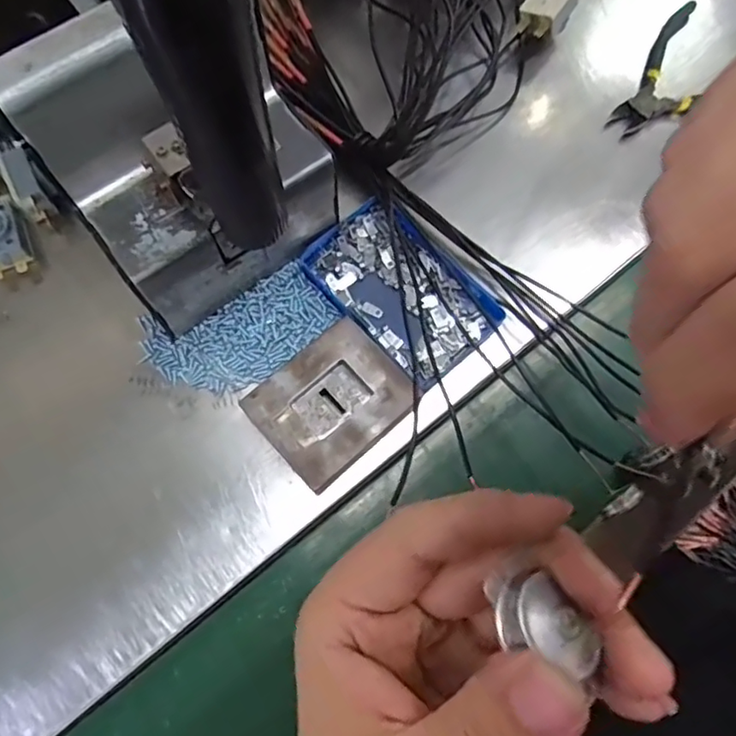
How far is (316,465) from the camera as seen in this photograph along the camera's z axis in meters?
0.308

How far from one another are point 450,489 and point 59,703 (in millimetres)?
235

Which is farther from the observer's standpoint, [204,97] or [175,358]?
[175,358]

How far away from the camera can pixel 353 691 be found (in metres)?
0.158

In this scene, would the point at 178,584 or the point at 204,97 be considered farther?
the point at 178,584

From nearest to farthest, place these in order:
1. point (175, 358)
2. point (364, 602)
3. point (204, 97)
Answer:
1. point (364, 602)
2. point (204, 97)
3. point (175, 358)

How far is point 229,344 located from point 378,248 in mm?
109

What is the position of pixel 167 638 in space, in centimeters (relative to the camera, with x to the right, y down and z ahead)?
(-10.5, 14.1, 30.7)

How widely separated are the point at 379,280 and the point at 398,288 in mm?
13

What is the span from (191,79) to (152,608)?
0.258 m

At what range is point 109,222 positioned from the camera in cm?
29.1

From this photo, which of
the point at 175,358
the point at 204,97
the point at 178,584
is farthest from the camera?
the point at 175,358

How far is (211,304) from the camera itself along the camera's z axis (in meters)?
0.336

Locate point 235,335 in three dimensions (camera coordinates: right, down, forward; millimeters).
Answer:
(-80, -19, 353)

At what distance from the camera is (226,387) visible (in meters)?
0.343

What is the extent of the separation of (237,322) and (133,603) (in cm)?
16.5

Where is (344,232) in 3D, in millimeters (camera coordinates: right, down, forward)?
(-15, -85, 369)

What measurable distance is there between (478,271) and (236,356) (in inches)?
6.08

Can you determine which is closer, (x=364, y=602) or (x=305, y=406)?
(x=364, y=602)

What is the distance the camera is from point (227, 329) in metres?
0.354

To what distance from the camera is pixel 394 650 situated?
165 mm

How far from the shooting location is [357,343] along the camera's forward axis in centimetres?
33.0

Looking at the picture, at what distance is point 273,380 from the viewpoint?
32.3cm
